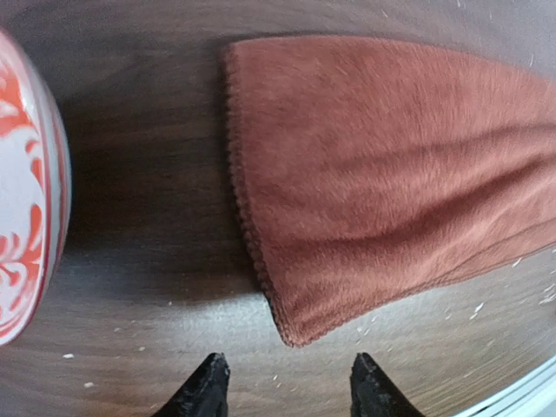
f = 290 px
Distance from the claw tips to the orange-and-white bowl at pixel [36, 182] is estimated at 5.1 in.
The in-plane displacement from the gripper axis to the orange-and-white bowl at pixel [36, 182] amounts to 4.3 in to the left and 2.4 in up.
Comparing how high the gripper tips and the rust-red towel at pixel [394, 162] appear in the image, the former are lower.
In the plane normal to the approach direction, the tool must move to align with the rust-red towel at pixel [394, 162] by 2.1 in to the right and 2.1 in up.
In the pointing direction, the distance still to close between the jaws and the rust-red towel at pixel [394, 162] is 3.1 in.
